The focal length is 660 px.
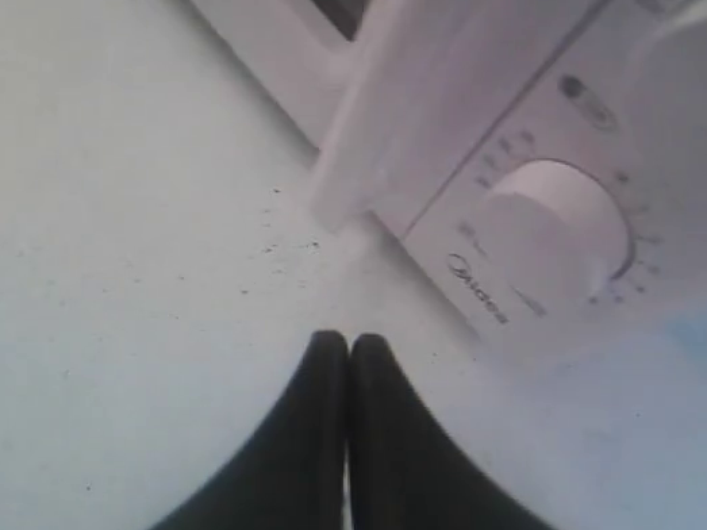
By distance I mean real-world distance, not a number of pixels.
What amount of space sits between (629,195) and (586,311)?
0.06m

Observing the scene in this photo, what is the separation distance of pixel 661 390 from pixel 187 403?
22.3cm

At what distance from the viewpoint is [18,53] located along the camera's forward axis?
322 mm

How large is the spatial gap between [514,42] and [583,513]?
0.685 feet

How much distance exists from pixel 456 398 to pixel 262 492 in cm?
23.8

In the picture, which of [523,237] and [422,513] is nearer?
[422,513]

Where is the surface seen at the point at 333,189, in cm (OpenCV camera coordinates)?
(-0.8, -3.0, 26.7)

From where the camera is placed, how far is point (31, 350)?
273 millimetres

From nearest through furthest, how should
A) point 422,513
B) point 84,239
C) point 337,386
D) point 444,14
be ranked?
point 422,513 < point 337,386 < point 444,14 < point 84,239

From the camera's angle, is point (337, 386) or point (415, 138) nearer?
point (337, 386)

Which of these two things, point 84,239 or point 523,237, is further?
point 84,239

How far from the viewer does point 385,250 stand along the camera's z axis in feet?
1.07

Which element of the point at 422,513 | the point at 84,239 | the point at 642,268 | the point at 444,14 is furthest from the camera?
the point at 84,239

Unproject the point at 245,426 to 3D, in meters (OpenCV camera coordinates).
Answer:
(-0.044, 0.066, 0.279)

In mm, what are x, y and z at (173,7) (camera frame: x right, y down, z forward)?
(-96, -138, 354)

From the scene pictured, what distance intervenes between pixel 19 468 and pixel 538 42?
0.23 metres

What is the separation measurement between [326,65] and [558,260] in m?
0.13

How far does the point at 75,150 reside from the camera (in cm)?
31.0

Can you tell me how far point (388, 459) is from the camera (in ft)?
0.28

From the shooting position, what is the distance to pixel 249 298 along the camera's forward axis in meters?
0.30

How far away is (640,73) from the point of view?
14.9 cm

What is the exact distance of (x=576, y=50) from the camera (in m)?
0.17

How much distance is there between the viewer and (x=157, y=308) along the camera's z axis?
11.42 inches
